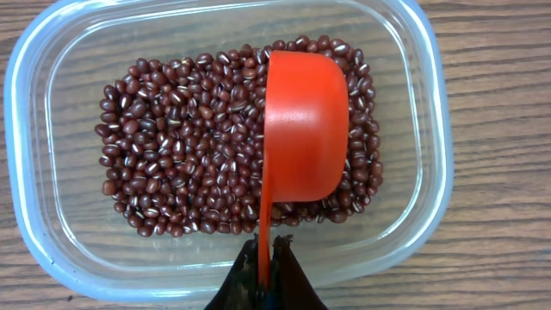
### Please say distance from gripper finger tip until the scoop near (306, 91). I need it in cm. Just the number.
5.7

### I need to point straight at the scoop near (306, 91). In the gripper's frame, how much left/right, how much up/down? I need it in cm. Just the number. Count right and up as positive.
[1.1, 5.1]

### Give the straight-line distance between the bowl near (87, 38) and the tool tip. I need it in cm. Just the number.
17.6

